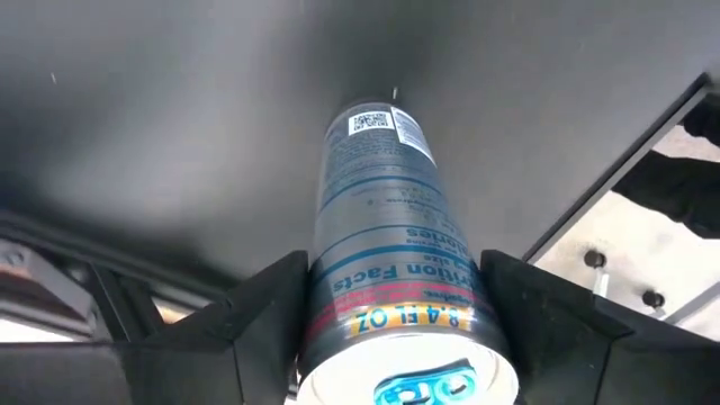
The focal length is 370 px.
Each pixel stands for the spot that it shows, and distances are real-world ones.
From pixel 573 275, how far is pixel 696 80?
53.92 inches

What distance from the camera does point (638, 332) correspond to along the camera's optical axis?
0.061m

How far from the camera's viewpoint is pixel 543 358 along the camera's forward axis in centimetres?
7.7

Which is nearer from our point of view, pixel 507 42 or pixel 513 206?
pixel 507 42

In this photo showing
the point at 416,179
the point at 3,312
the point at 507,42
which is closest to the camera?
the point at 416,179

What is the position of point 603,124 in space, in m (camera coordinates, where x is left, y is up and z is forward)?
(-0.134, 0.045, 0.201)

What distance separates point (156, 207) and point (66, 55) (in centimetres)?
8.6

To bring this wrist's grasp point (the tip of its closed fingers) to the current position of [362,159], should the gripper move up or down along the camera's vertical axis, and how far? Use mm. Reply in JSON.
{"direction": "up", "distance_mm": 35}

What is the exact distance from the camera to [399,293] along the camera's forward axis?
0.079 m

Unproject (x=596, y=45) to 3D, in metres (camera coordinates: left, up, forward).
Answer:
(-0.116, 0.079, 0.178)

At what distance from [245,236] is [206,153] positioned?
0.192 feet

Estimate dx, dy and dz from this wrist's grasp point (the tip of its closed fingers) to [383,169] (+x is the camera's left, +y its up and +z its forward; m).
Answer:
(0.004, 0.031, 0.006)

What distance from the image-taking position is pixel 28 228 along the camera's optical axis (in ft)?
0.665

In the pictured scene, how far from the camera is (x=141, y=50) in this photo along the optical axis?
0.552ft

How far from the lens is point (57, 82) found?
0.174m

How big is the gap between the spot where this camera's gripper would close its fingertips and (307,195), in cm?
11.6

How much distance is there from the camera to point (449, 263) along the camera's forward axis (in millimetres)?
89

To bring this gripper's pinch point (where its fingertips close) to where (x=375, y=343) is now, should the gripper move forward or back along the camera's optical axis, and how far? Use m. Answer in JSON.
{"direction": "back", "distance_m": 0.036}

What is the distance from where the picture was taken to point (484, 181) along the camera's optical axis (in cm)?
21.7

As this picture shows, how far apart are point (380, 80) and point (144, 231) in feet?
0.549

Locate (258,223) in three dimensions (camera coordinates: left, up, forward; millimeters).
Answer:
(65, -11, 224)

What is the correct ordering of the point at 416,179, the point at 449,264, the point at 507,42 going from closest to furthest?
the point at 449,264
the point at 416,179
the point at 507,42

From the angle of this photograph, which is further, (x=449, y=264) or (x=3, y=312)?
(x=3, y=312)

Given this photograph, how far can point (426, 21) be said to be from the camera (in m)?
0.169

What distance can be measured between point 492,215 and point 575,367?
0.169 m

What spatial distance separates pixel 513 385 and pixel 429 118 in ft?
0.469

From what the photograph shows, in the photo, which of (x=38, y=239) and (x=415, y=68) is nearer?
(x=415, y=68)
